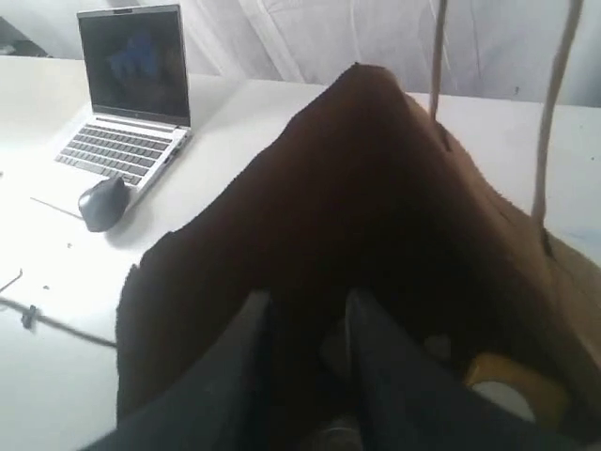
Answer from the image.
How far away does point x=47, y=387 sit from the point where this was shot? It's roughly 55.2 centimetres from the lens.
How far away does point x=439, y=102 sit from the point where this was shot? It's roughly 61.4 centimetres from the lens.
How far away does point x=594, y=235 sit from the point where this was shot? It's roughly 42.8 centimetres from the lens.
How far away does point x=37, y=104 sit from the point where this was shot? It's roughly 108.8 centimetres from the lens.
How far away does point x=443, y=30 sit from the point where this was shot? It's roughly 71.6 centimetres from the lens.
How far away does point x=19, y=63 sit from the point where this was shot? It's roughly 131.2 centimetres from the lens.
